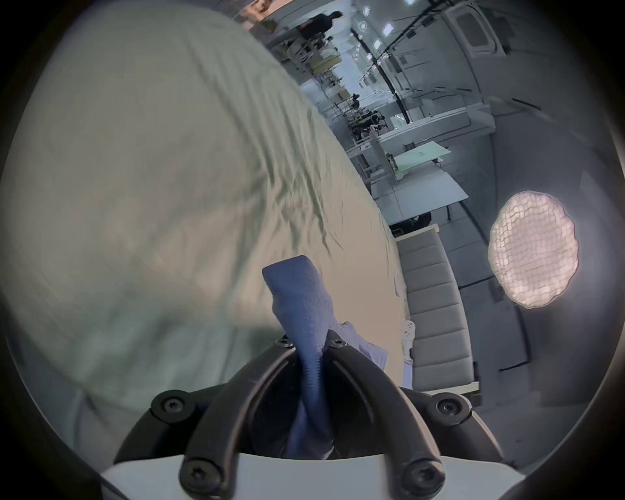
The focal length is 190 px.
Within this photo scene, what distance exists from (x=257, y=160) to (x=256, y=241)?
155 millimetres

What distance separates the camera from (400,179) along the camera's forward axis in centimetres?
370.5

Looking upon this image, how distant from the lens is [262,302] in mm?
225

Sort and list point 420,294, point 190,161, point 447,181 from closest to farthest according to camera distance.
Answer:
point 190,161 → point 420,294 → point 447,181

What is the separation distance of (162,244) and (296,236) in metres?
0.226

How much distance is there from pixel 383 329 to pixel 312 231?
471 millimetres

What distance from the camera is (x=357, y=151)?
346.9cm

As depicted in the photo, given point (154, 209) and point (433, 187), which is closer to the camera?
point (154, 209)

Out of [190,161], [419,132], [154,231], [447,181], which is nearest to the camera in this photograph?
[154,231]

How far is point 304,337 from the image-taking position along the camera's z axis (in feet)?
0.299

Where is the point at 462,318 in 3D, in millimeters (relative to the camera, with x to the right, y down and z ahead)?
(842, 380, 780)

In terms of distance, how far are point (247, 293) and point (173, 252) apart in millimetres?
100

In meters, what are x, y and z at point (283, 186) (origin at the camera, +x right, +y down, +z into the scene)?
(-0.057, -0.126, 0.345)

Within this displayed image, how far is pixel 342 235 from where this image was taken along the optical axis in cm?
52.2

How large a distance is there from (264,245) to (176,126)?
22.0 cm

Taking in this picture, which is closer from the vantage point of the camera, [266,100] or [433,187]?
[266,100]

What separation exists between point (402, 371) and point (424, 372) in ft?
0.708

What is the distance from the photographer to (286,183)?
0.354 m

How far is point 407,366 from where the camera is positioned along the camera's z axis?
2.500 ft

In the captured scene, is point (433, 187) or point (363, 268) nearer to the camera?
point (363, 268)

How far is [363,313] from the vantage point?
49.1 centimetres

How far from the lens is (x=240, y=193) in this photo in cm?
24.8

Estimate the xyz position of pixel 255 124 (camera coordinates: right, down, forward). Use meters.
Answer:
(-0.121, -0.266, 0.318)
